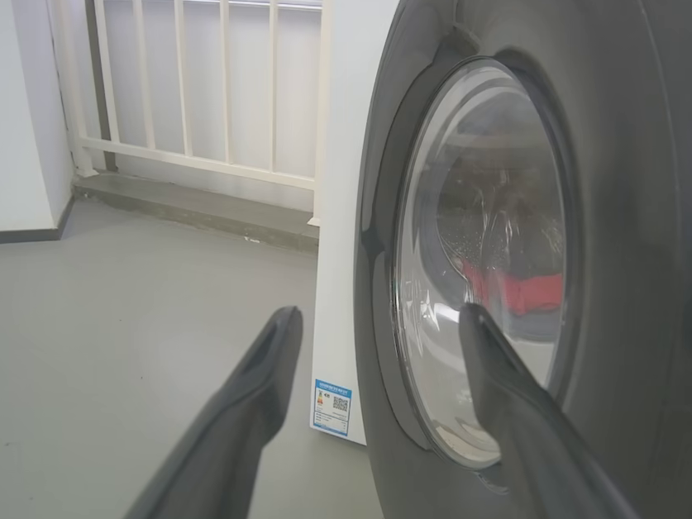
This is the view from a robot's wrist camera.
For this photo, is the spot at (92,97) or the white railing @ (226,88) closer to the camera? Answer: The white railing @ (226,88) is closer.
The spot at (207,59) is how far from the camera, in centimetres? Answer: That's 129.1 centimetres.
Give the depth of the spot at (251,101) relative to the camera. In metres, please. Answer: Looks like 1.312 metres.
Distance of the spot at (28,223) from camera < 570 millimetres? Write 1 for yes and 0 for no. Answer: 0
